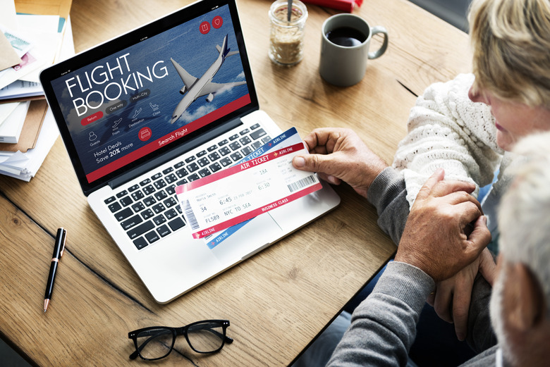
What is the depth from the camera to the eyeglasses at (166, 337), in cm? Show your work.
Edges: (132, 353), (233, 341)
Physical span parallel to the image plane ~ 13.5 cm
Apparent span = sqrt((233 - 132)**2 + (353 - 341)**2) = 102 px
Focal length ~ 920 px
Distance from the camera = focal length * physical span / apparent span = 920 * 13.5 / 102 = 121.8 cm
